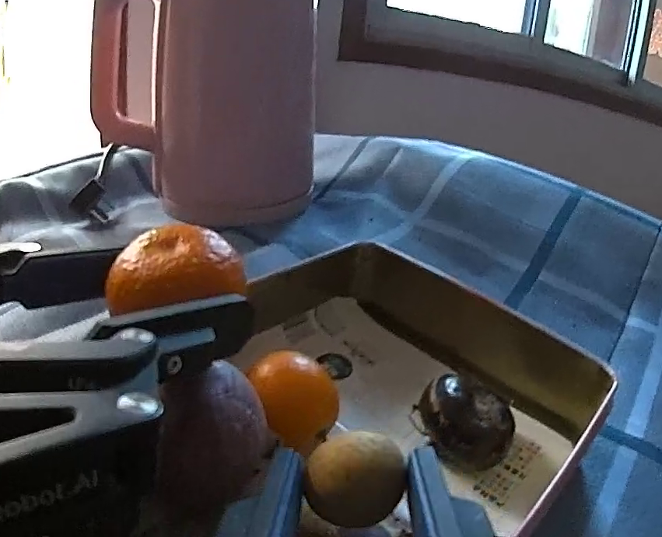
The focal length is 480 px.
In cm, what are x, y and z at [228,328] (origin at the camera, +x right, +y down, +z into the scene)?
(-2.9, 1.6, 13.1)

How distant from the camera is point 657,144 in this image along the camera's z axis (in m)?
1.546

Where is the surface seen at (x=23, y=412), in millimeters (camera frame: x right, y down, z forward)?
(-51, 22, 64)

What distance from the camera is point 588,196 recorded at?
1.158 ft

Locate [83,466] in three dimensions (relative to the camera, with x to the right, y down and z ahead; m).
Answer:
(-0.040, 0.030, 0.064)

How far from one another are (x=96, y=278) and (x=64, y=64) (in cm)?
107.4

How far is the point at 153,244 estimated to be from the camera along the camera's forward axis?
0.145 meters

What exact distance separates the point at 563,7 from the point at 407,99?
72.9 centimetres

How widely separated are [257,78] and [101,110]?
0.134 metres

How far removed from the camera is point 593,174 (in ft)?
4.961

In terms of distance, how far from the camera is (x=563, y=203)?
35.3cm

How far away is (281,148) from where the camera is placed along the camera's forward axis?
0.371 m

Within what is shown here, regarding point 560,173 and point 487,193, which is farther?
point 560,173

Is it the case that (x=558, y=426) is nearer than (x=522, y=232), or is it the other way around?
(x=558, y=426)

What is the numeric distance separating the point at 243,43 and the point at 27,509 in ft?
1.108

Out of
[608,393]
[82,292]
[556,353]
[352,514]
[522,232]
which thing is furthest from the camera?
[522,232]

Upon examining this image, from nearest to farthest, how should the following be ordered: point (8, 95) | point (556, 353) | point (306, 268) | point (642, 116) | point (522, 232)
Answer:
point (556, 353) < point (306, 268) < point (522, 232) < point (8, 95) < point (642, 116)

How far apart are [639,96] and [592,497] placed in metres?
1.869

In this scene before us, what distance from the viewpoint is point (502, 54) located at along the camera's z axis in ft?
4.075

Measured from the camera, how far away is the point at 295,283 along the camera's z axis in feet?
0.749

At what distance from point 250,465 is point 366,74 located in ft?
3.688

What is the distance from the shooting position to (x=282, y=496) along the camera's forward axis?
0.302 feet

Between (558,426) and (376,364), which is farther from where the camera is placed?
(376,364)
